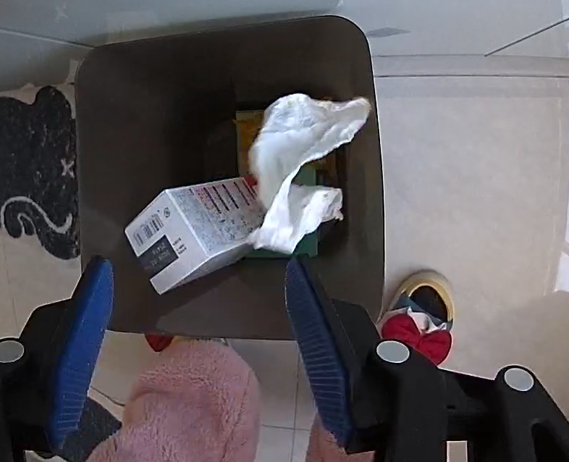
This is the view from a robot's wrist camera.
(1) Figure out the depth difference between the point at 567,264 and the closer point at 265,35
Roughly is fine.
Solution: With the point at 265,35 set to zero depth, the point at 567,264 sits at 33 centimeters.
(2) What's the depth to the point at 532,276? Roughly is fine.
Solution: The point at 532,276 is at a depth of 63 centimeters.
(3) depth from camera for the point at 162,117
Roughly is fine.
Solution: Relative to the camera, the point at 162,117 sits at a depth of 36 centimeters.
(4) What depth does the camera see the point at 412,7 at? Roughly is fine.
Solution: The depth of the point at 412,7 is 26 centimeters.
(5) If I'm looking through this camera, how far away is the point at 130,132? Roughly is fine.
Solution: Measured from the camera, the point at 130,132 is 32 centimeters away.
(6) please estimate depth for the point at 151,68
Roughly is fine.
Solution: The point at 151,68 sits 32 centimeters from the camera.
